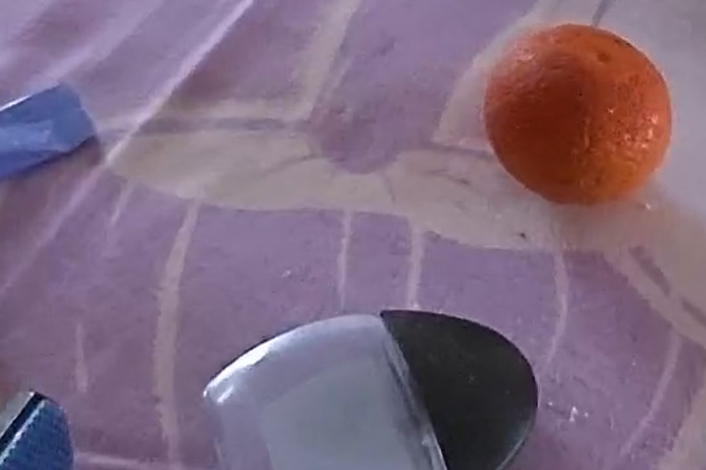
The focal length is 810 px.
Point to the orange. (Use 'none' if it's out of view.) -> (577, 132)
